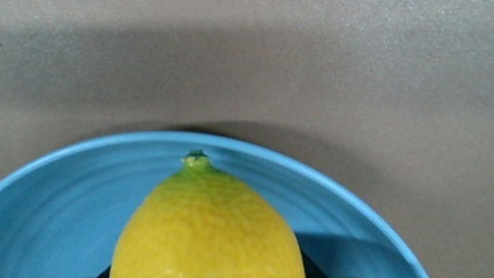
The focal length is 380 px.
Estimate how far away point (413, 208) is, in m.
0.147
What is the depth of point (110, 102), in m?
0.146
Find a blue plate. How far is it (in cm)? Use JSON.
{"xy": [42, 231], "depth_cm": 13.9}
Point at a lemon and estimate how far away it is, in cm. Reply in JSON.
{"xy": [206, 270], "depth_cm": 8.9}
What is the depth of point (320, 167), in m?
0.146
